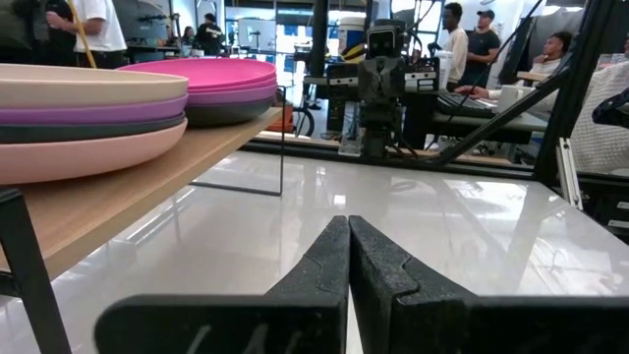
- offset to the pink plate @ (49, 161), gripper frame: Left 0.149 metres / up 0.009 metres / forward 0.059 metres
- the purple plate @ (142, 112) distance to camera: 0.195 metres
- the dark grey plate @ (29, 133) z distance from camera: 0.152 metres
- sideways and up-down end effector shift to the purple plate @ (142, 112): Left 0.118 metres / up 0.028 metres
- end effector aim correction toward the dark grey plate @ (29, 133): Left 0.149 metres / up 0.025 metres
